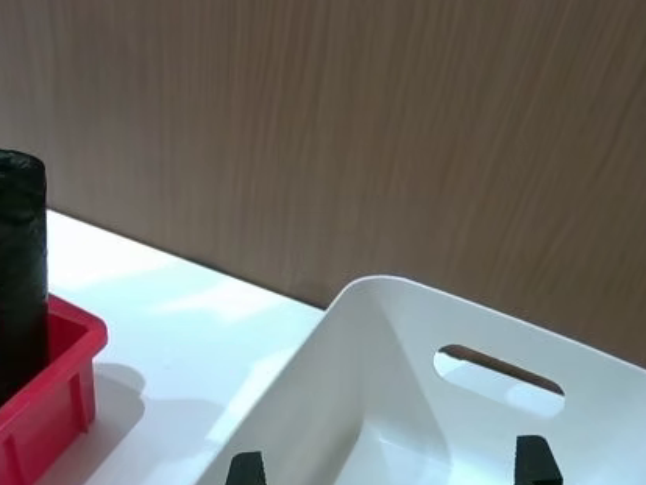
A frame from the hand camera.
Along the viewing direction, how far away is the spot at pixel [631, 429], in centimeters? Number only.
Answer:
32.5
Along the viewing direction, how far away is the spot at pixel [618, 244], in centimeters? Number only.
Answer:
38.6
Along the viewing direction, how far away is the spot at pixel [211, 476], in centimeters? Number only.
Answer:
20.1
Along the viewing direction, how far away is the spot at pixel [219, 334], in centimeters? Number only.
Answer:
46.3
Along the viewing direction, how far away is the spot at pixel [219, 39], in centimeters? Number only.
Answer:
42.4
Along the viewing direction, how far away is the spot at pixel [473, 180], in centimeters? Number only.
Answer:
40.3
